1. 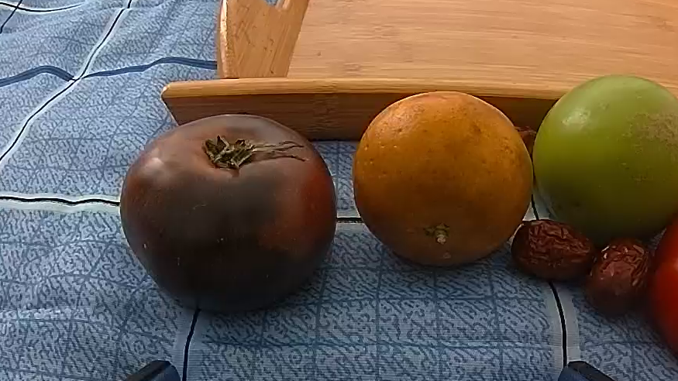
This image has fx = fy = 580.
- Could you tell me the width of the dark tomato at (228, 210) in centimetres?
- Measured across, the dark tomato at (228, 210) comes to 6.1cm.
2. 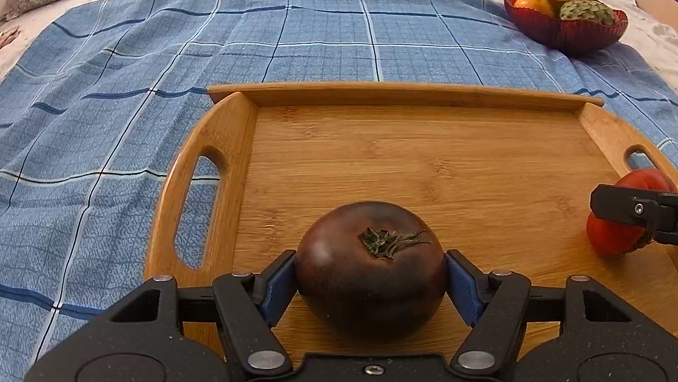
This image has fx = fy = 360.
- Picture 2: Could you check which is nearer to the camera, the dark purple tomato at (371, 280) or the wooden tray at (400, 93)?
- Of the dark purple tomato at (371, 280) and the wooden tray at (400, 93), the shallower in depth is the dark purple tomato.
